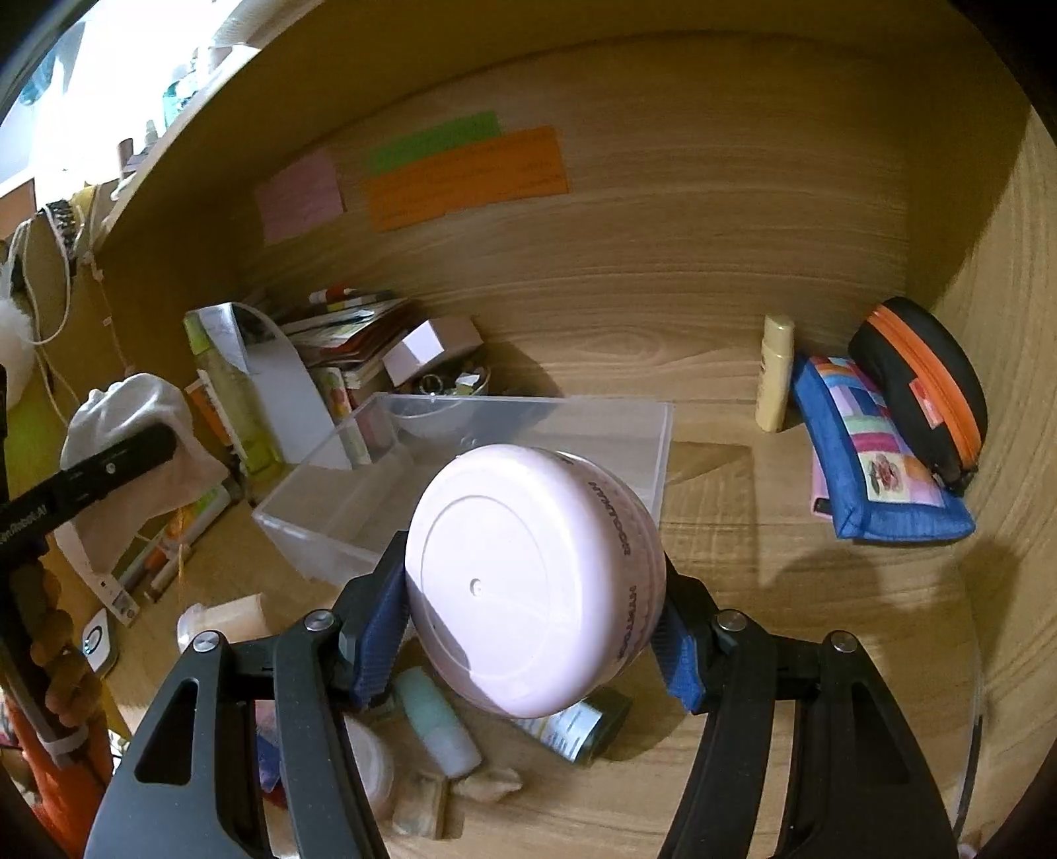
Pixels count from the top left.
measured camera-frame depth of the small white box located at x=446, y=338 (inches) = 14
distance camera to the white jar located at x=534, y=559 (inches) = 3
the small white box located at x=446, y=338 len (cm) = 10
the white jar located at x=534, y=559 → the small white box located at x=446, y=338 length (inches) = 12
